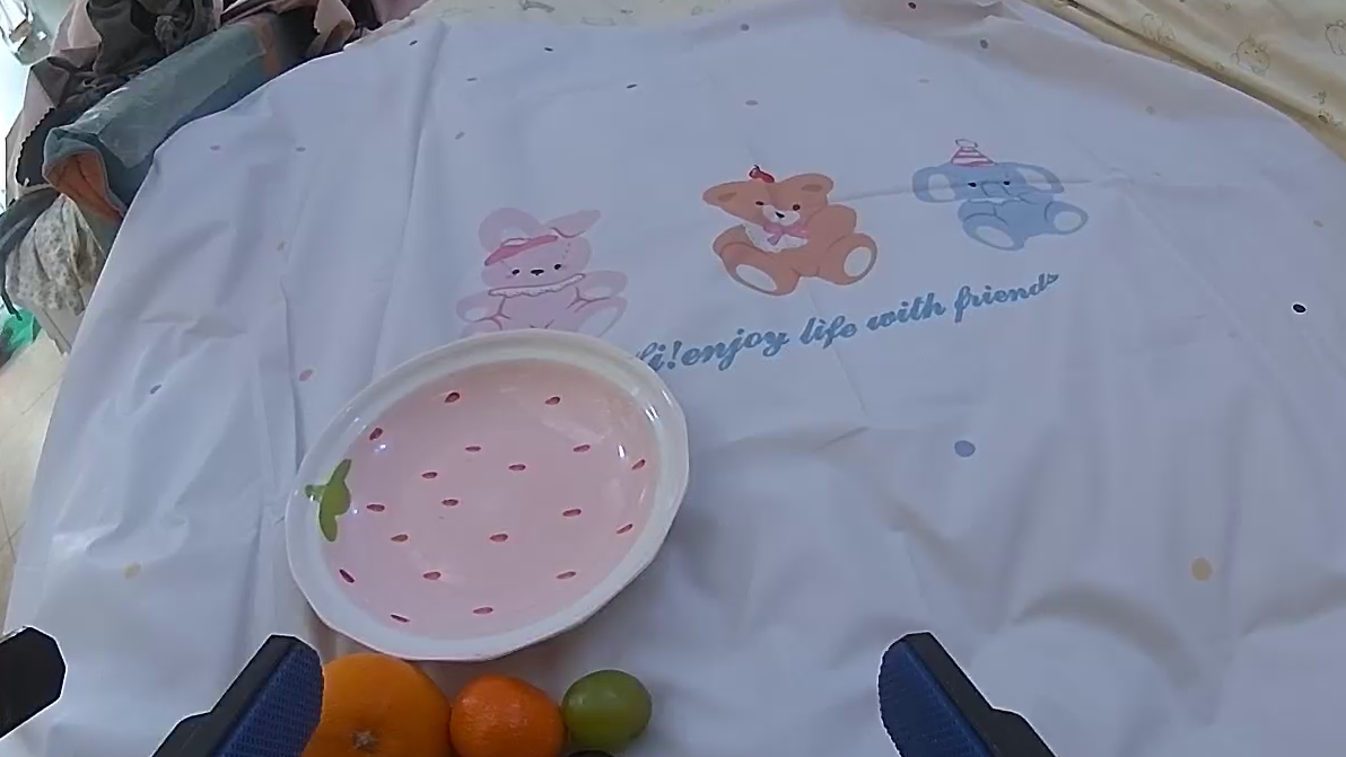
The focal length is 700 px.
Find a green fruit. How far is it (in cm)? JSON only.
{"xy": [606, 707], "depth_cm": 23.8}
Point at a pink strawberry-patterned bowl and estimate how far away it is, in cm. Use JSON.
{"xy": [492, 496], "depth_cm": 34.4}
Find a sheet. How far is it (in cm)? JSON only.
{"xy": [1022, 485], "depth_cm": 27.1}
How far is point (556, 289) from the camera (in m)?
0.440
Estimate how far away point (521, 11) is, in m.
0.822
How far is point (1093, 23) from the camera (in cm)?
55.7
